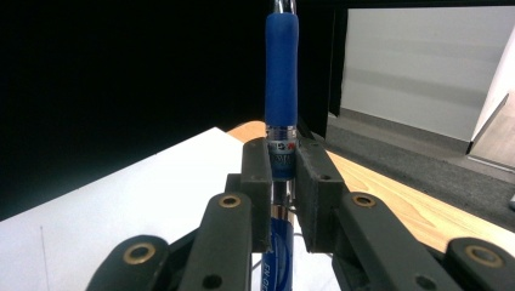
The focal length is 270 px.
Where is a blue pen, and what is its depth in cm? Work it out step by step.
Pixel: (281, 221)
Edges: (267, 145), (295, 145)
Size in pixels = 295 − 267 = 28 px
True size ≈ 1.0 cm
Depth = focal length × true size ÷ size in pixels = 270 × 1.0 ÷ 28 = 9.6 cm
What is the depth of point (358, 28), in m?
1.502
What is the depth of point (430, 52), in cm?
128.8
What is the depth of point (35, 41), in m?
0.605
